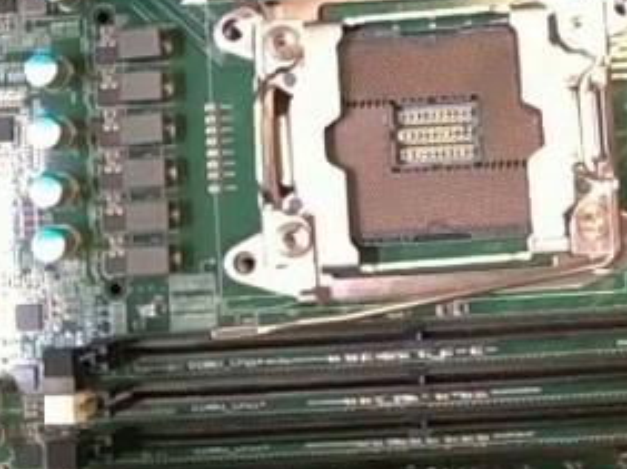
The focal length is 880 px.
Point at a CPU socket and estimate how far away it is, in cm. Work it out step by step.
Pixel: (432, 118)
Edges: (256, 148), (609, 126)
Apparent size = √((609 - 256)² + (148 - 126)²) = 354 px
Real size ≈ 8.3 cm
Depth = focal length · real size / apparent size = 880 · 8.3 / 354 = 20.6 cm
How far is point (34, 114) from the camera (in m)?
0.215
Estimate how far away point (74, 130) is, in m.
0.213
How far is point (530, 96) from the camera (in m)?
0.207
